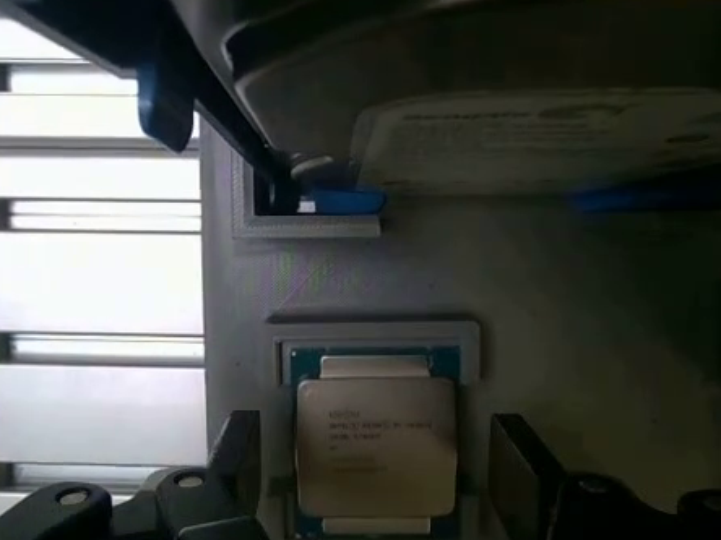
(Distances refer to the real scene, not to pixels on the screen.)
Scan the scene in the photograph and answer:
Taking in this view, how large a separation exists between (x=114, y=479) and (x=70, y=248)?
0.07 m

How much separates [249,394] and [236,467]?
0.07 metres

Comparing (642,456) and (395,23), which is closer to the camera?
(395,23)

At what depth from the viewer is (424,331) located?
0.17 metres

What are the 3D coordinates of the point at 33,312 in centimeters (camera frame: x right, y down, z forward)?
(-9.7, 1.3, 18.4)

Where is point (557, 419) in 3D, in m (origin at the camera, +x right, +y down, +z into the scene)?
(0.055, 0.042, 0.184)

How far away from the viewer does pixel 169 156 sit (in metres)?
0.18

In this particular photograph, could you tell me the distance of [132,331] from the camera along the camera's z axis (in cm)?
18.5

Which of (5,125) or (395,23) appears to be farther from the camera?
(5,125)

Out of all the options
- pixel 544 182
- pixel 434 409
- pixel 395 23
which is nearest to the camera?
pixel 395 23

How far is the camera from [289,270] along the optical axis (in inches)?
6.99

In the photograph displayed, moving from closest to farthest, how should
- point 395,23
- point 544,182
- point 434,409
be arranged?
point 395,23 < point 544,182 < point 434,409

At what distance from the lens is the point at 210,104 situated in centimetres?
6.5

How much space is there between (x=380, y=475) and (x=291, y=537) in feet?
0.10

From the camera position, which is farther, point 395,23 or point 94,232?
point 94,232

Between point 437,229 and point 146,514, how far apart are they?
108 millimetres

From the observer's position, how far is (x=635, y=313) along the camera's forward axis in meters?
0.18

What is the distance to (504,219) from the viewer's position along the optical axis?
179mm

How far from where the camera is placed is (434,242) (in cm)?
17.8

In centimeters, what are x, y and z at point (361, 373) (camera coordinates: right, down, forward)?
(0.0, 2.7, 16.9)

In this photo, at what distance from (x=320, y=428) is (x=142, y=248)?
7.3cm

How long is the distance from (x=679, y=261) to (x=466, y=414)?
0.238 feet

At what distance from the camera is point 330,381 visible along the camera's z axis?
16.9 centimetres
